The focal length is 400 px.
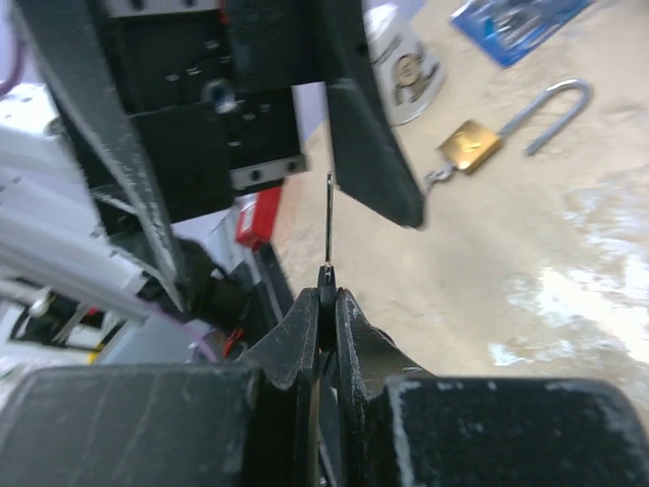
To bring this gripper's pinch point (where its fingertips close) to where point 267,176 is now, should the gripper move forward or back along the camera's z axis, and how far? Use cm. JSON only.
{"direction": "forward", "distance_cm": 5.6}

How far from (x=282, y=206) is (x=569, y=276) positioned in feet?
1.510

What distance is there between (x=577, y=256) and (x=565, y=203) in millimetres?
50

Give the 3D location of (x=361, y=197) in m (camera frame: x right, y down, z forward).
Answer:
(0.013, -0.024, 0.181)

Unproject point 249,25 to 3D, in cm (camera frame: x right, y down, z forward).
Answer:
(-3.5, -9.5, 16.9)

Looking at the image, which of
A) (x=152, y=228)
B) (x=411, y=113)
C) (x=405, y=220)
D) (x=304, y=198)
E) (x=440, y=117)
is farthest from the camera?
(x=304, y=198)

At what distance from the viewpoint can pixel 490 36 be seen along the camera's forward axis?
0.489 m

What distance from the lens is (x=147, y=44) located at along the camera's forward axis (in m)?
0.164

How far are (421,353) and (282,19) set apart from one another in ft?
0.880

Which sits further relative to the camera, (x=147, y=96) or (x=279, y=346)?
(x=147, y=96)

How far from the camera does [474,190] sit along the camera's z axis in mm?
387

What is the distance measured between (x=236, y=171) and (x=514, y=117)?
321 millimetres

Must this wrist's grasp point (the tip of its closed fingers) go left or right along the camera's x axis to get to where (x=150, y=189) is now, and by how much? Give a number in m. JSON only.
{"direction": "left", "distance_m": 0.055}

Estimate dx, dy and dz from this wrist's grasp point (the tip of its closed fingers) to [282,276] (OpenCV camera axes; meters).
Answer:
(-0.068, 0.019, 0.401)

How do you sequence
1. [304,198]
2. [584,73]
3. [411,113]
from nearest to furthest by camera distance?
1. [584,73]
2. [411,113]
3. [304,198]

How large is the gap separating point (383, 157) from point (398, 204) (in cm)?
1.9

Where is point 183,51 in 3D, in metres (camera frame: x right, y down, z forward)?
(-0.064, -0.085, 0.170)

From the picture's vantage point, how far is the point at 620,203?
0.284 metres

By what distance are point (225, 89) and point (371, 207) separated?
86 millimetres

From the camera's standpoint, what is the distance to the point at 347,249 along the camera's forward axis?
0.480 m

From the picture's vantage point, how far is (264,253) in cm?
62.2

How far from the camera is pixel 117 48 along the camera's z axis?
15.0 centimetres

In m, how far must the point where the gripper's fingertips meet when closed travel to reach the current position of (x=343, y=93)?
0.087

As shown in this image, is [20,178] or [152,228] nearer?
[152,228]

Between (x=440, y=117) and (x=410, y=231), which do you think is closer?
(x=410, y=231)

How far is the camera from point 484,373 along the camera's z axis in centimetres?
29.2

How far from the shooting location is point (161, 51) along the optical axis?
166 millimetres
